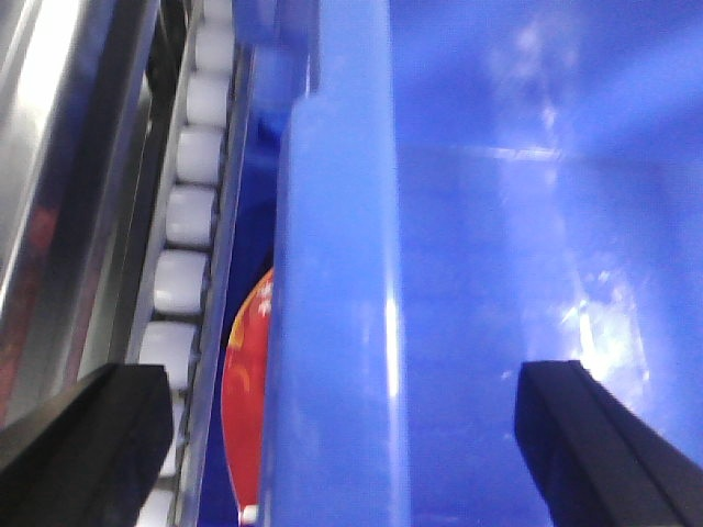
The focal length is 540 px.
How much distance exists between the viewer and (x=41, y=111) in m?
0.268

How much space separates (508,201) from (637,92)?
0.082m

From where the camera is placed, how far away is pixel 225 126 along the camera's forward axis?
0.306 meters

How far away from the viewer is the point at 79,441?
0.085 m

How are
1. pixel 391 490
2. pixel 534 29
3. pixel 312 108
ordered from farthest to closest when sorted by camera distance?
pixel 534 29
pixel 312 108
pixel 391 490

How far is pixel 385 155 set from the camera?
0.339 ft

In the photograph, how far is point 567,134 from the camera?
0.991ft

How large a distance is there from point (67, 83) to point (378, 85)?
0.232m

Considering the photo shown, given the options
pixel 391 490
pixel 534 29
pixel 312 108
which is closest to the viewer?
pixel 391 490

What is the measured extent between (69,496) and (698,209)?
331 mm

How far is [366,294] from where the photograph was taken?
0.300 ft

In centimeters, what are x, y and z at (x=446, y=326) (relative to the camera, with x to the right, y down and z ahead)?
(5.5, 4.5, 27.9)

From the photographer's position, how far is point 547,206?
0.311 m

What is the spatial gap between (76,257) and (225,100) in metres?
0.118

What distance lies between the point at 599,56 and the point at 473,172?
0.090m

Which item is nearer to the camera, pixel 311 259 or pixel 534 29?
pixel 311 259

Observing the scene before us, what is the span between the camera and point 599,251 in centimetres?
30.4

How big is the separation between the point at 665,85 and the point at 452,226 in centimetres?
12.1

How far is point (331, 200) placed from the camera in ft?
0.327

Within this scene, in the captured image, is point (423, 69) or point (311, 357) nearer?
point (311, 357)

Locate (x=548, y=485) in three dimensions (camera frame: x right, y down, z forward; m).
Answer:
(0.036, 0.042, 0.094)

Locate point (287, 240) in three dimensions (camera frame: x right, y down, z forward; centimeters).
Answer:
(-0.9, 0.0, 9.6)

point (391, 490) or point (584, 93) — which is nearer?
point (391, 490)
